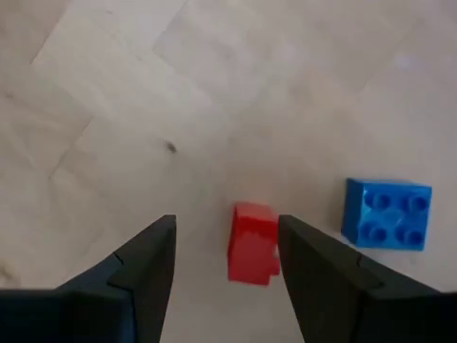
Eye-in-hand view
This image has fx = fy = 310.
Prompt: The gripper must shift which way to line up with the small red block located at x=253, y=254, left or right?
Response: My answer: right.

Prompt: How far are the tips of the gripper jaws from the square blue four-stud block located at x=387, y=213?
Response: It's 8.3 centimeters.

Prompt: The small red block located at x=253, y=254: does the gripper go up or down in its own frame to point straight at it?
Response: Move down.

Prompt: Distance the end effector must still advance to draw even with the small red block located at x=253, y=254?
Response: Roughly 2.9 centimeters ahead of the tips.

